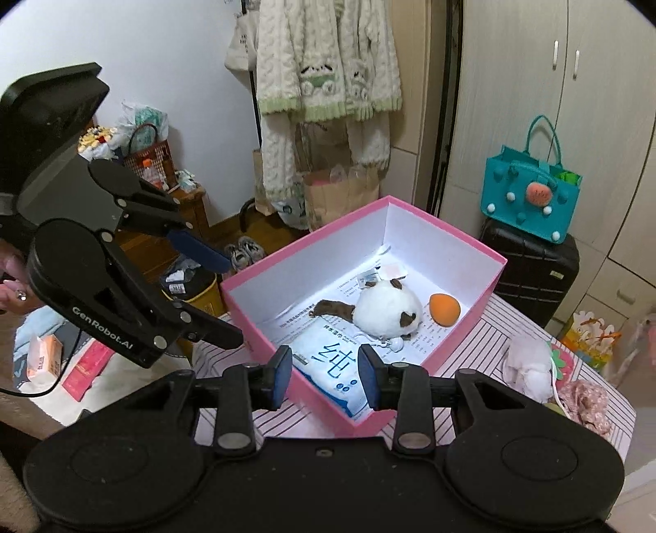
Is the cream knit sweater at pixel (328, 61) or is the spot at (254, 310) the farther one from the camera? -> The cream knit sweater at pixel (328, 61).
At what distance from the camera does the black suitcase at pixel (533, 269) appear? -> 30.6 in.
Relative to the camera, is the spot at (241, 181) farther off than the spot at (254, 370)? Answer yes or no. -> Yes.
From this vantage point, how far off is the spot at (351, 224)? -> 16.3 in.
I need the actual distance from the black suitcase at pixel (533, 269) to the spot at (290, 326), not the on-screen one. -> 31.2 in.
